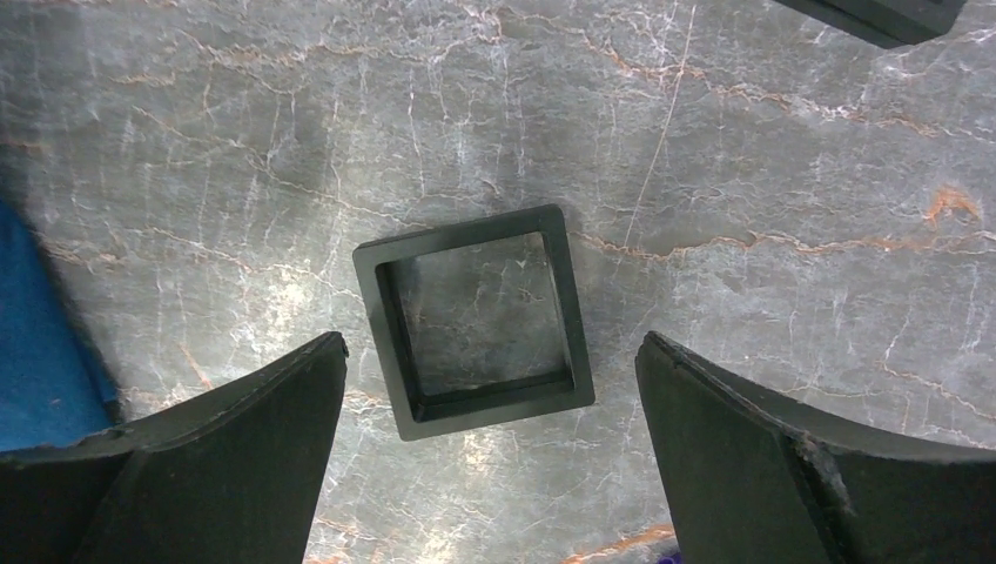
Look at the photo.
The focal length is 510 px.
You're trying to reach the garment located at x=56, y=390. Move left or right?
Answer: Left, judging by the image.
